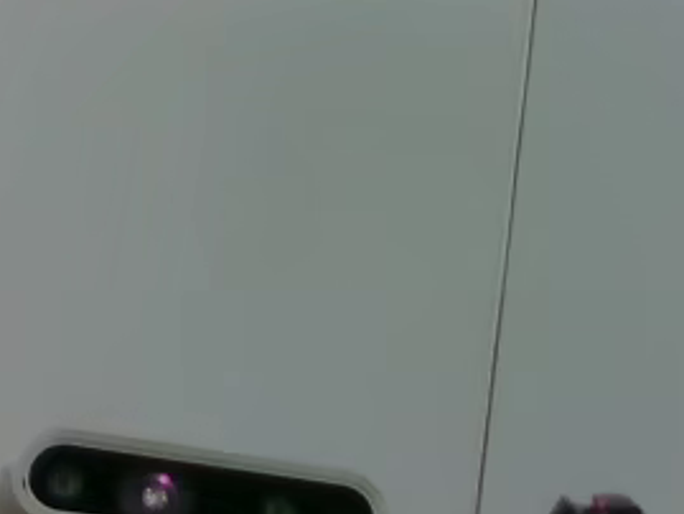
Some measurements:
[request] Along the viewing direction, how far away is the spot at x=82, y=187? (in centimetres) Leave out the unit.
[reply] 72.4
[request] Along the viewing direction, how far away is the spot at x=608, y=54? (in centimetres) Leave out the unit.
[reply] 70.3
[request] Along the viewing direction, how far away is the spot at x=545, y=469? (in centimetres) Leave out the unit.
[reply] 69.0
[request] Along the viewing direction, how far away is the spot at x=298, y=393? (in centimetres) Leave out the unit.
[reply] 70.1
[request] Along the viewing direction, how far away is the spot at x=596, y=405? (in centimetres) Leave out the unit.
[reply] 69.0
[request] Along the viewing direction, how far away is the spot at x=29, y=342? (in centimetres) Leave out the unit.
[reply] 71.9
